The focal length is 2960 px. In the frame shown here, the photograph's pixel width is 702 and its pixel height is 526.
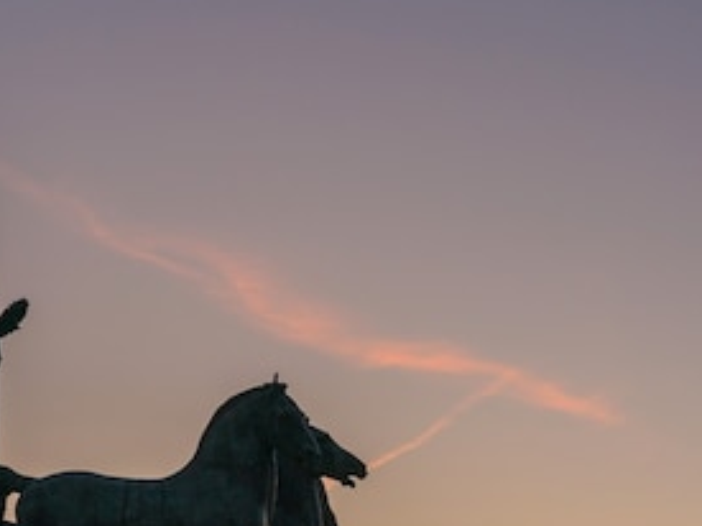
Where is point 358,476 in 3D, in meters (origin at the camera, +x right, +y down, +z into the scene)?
(0.09, 2.34, 32.44)

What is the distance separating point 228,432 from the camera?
31.4 m

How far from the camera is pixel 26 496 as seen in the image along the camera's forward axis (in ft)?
101

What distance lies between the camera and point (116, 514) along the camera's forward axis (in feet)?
101

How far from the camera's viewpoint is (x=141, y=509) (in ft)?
102

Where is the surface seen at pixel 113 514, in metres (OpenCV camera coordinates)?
(-2.49, 2.64, 30.89)

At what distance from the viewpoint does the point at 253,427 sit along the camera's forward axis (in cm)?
3138

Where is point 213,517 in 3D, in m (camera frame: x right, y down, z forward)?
(-1.44, 2.66, 30.95)

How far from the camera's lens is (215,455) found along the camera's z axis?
3134 cm

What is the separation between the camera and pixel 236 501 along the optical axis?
1223 inches

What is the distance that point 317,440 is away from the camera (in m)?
32.1

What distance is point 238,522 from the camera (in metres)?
31.0

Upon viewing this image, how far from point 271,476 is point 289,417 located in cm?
65
